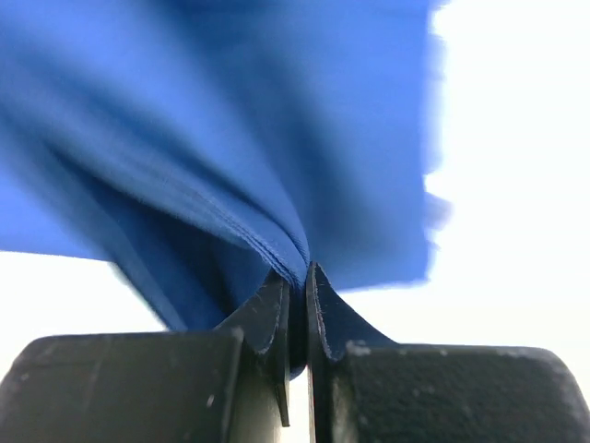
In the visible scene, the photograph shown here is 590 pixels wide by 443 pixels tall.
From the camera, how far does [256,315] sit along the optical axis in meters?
0.089

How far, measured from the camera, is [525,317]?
0.222 metres

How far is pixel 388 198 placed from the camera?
0.196m

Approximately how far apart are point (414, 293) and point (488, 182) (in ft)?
0.259

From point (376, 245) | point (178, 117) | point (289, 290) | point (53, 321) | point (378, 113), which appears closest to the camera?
point (289, 290)

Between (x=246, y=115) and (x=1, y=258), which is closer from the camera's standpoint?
(x=246, y=115)

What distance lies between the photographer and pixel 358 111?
17.5cm

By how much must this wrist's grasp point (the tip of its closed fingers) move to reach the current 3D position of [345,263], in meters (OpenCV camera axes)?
(0.027, 0.004, 0.067)

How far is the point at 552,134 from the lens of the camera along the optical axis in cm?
17.4

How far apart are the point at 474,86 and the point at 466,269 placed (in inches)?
4.00

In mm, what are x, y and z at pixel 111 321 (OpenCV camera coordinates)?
(-140, 69, 263)

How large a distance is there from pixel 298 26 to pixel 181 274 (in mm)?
128

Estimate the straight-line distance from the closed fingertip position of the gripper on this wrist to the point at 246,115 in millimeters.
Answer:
77

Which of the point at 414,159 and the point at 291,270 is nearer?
the point at 291,270

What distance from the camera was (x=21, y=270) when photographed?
0.251m

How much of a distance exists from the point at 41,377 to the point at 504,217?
8.30 inches

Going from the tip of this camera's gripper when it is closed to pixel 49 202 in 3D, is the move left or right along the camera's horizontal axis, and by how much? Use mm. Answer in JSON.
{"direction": "left", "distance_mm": 145}

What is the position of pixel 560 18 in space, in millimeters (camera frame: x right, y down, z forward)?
(111, -89, 154)

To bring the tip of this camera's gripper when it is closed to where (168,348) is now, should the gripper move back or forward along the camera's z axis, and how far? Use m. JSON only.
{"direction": "back", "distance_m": 0.117}

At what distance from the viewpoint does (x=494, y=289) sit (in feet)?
0.709

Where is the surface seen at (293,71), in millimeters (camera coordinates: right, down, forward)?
(-4, -72, 166)

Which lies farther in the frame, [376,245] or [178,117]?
[376,245]

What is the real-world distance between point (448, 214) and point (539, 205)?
46mm

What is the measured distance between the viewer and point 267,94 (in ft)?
0.560

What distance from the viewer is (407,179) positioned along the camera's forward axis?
190 mm

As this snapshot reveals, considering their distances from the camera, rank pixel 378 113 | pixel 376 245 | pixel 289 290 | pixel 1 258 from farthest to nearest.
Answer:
pixel 1 258
pixel 376 245
pixel 378 113
pixel 289 290

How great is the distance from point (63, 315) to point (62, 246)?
0.065 m
